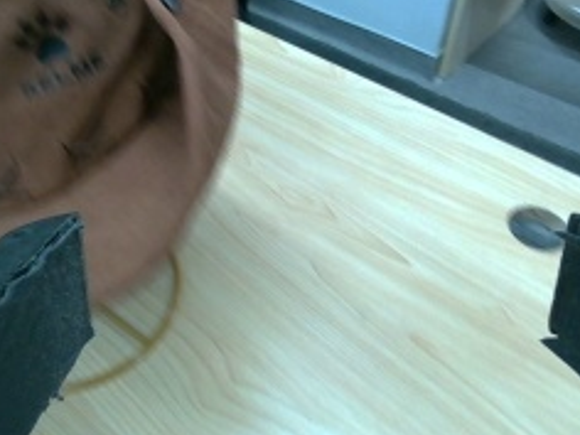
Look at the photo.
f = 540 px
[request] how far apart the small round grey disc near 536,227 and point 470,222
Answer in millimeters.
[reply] 56 mm.
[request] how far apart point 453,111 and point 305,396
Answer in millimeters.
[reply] 1375 mm.
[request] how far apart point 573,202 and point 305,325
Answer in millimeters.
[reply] 274 mm.
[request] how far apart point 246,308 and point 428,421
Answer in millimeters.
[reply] 145 mm.
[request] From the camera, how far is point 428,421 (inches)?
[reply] 13.7 in.
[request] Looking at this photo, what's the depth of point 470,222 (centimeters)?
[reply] 46.2 cm.
